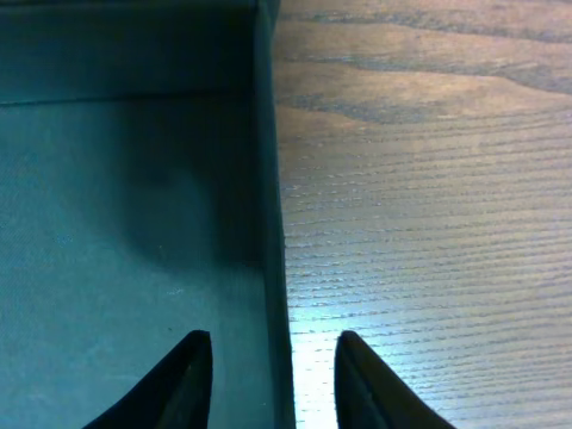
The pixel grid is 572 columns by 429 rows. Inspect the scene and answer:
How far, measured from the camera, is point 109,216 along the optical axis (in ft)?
0.465

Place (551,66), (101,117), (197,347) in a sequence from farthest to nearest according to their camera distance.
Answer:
(551,66), (101,117), (197,347)

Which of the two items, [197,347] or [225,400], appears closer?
[197,347]

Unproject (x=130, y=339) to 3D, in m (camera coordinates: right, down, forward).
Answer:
(-0.062, 0.050, 0.151)

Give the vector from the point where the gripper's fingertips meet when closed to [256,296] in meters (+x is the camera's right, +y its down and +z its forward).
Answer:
(-0.007, -0.001, 0.059)

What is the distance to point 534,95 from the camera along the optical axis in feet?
0.515

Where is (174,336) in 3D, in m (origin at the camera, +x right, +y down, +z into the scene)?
(-0.045, 0.049, 0.153)

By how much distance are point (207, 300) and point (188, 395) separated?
0.080 metres

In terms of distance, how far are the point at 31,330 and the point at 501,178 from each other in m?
0.197

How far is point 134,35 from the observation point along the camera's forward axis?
126 millimetres

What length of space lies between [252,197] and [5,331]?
0.360 ft

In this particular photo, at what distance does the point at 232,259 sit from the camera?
151 mm

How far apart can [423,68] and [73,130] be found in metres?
0.132

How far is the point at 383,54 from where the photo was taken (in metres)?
0.148

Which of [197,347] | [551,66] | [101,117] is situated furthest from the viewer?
[551,66]

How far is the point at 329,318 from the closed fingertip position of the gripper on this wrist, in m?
0.069

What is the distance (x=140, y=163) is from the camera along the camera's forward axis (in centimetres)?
14.0

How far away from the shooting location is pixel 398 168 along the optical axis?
15.5 centimetres

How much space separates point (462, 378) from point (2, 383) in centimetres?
19.1

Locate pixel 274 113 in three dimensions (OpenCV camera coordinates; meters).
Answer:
(-0.004, -0.038, 0.146)

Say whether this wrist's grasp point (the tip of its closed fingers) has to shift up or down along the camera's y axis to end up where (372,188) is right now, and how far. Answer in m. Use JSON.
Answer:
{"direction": "up", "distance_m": 0.044}

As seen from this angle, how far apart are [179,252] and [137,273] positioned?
18mm

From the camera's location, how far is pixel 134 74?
0.132m

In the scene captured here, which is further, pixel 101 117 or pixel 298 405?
pixel 298 405

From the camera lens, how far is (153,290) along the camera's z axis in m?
0.149

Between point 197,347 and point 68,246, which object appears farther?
point 68,246

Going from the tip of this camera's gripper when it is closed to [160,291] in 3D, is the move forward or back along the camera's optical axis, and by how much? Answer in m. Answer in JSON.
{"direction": "forward", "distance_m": 0.054}
